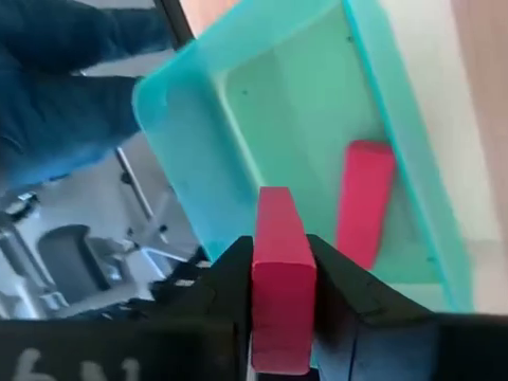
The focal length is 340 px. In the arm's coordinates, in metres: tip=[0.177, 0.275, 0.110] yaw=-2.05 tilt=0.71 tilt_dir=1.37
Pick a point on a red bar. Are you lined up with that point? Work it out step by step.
Red bar: pixel (366, 212)
Going straight down, the gripper lands at: (385, 152)
Error right in the image ≈ -0.002 m
Error up in the image ≈ -0.036 m
Image right, in the arm's axes = (cos(yaw), sin(yaw)) = (cos(-2.05), sin(-2.05)) = (-0.461, -0.887)
Image up, in the arm's axes = (-sin(yaw), cos(yaw)) = (0.887, -0.461)
Move = error right × image right + error up × image up = -0.002 × (-0.461, -0.887) + (-0.036) × (0.887, -0.461) = (-0.031, 0.018) m
Target = tip + move = (0.177, 0.275) + (-0.031, 0.018) = (0.146, 0.293) m
Distance to move = √((-0.031)² + 0.018²) = 0.036 m
Lined up (within 0.02 m)? 0.036 ≥ 0.02, so no
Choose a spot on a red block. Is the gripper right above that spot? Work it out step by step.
Red block: pixel (280, 277)
Going straight down, the gripper lands at: (385, 152)
Error right in the image ≈ 0.018 m (measured in the arm's xy plane; from this camera angle, the point appears left of the landing spot)
Error up in the image ≈ 0.018 m (measured in the arm's xy plane; from this camera angle, the point appears below the landing spot)
Image right, in the arm's axes = (cos(yaw), sin(yaw)) = (cos(-2.05), sin(-2.05)) = (-0.461, -0.887)
Image up, in the arm's axes = (-sin(yaw), cos(yaw)) = (0.887, -0.461)
Move = error right × image right + error up × image up = 0.018 × (-0.461, -0.887) + 0.018 × (0.887, -0.461) = (0.008, -0.024) m
Target = tip + move = (0.177, 0.275) + (0.008, -0.024) = (0.185, 0.251) m
Distance to move = √(0.008² + (-0.024)²) = 0.025 m
Lined up (within 0.02 m)? 0.025 ≥ 0.02, so no
